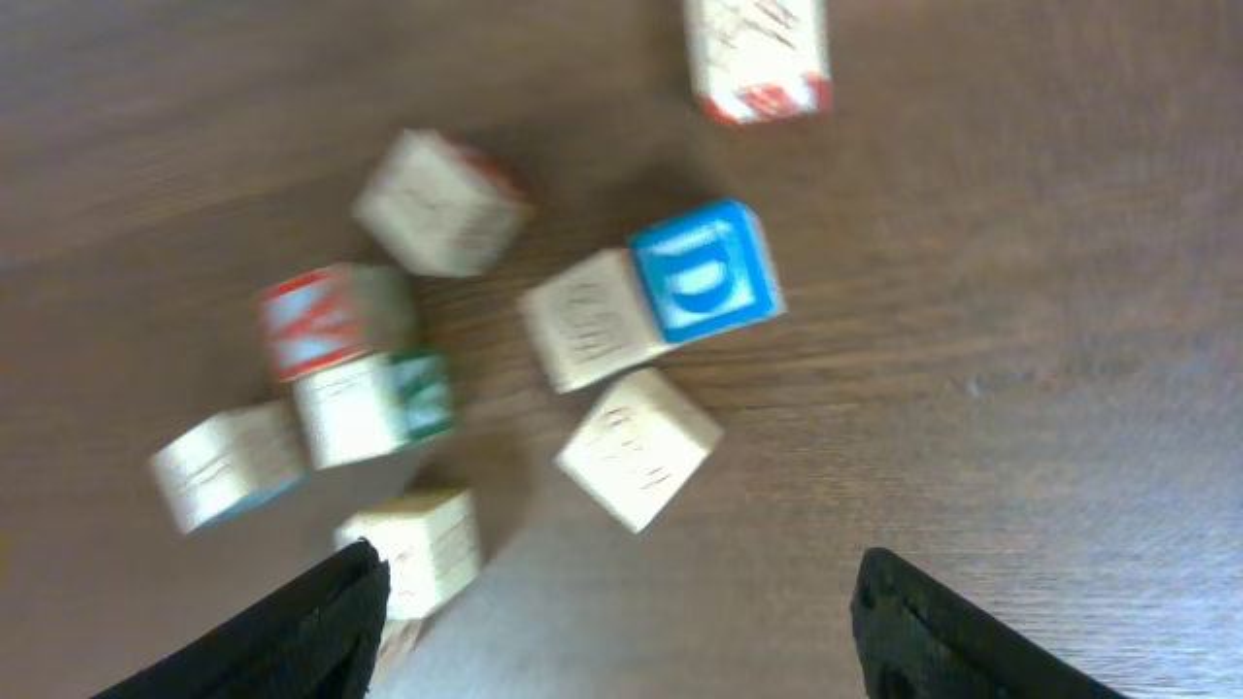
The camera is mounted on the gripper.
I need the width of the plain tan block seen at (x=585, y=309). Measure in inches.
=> My estimate is 1.3 inches.
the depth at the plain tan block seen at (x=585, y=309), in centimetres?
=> It's 17.1 centimetres away.
